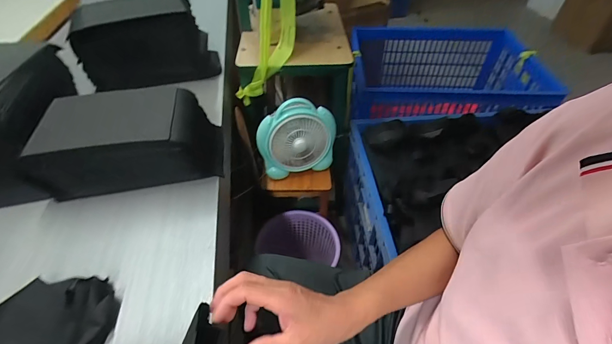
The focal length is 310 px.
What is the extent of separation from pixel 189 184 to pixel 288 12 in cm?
57.8

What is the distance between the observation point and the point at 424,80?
1820mm

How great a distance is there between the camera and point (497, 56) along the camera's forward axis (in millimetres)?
1668

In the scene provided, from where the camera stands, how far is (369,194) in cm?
91.7

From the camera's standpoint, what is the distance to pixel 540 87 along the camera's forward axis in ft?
4.641

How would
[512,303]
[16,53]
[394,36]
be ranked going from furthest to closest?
[394,36]
[16,53]
[512,303]

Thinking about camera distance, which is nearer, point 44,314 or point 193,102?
point 44,314

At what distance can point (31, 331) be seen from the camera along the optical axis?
0.395 metres

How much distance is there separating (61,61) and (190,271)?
56.1 centimetres

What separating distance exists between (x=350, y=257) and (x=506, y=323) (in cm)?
104.8

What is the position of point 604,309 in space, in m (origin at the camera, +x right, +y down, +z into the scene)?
(0.155, 0.072, 0.162)

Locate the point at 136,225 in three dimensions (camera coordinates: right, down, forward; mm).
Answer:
(-279, 88, 514)

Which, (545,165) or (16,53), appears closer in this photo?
(545,165)

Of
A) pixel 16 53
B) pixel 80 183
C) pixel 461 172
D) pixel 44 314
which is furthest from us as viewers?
pixel 461 172

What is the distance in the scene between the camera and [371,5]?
1603 mm

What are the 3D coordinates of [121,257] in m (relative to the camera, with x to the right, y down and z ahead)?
(-0.285, 0.133, 0.483)

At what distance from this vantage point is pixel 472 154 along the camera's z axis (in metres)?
0.958

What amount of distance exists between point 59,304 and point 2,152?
33.5cm

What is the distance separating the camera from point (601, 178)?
0.185 meters

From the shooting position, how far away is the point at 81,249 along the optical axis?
488mm

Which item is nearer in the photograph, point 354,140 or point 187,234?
point 187,234

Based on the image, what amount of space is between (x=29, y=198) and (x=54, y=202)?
45 mm

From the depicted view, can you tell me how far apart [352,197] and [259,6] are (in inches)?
29.30
